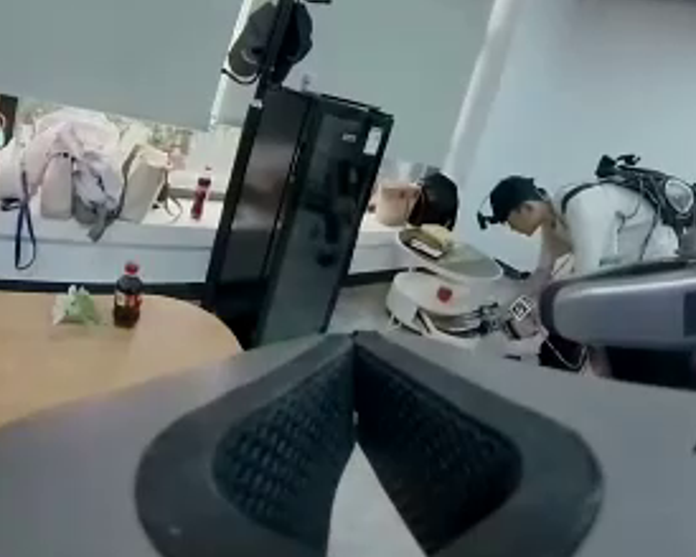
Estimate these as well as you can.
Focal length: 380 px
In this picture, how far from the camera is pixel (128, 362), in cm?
approximately 78.7 cm
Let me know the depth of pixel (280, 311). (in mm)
approximately 1547 mm
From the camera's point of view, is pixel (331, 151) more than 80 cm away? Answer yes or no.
yes
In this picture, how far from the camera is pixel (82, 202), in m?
approximately 1.216 m
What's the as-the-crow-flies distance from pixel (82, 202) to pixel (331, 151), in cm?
approximately 92.7 cm
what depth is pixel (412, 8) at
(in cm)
approximately 175.9 cm
